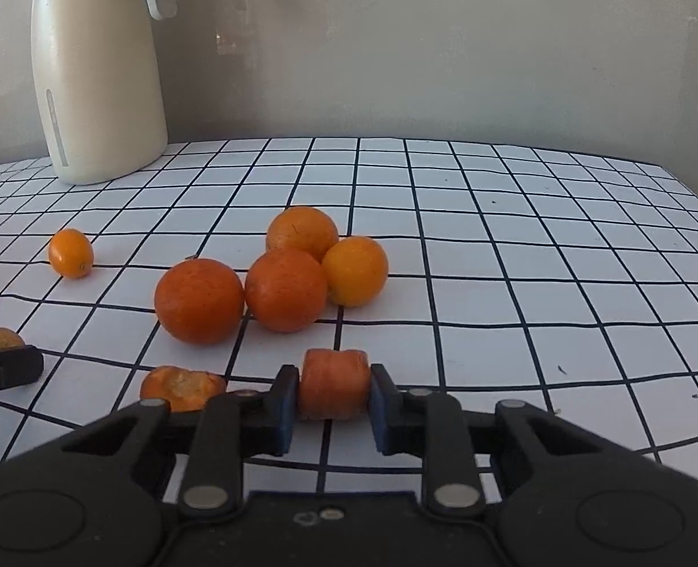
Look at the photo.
**Question:** How much distance separates the camera from pixel (577, 223) in inches? Roughly is fine. Say it as you would aloud.
**Answer:** twelve inches

**Question:** Measure the straight-line distance from pixel (577, 223) to pixel (683, 222). I need it in inches. Roughly is fine. Say it as you would aloud.
**Answer:** five inches

**Question:** how much farther is pixel (683, 222) compared to pixel (205, 459)
I need it in inches. Roughly is fine. Say it as you would aloud.
**Answer:** nine inches

**Question:** Does the camera see pixel (438, 351) at a greater distance than pixel (89, 178)? Yes or no?
**Answer:** no

**Question:** Depth reading at pixel (26, 200) in inches? Roughly is fine. Say it as you would aloud.
**Answer:** fourteen inches

**Question:** depth of pixel (279, 102)
I need it in inches. Roughly is fine. Say it as you would aloud.
**Answer:** seventeen inches

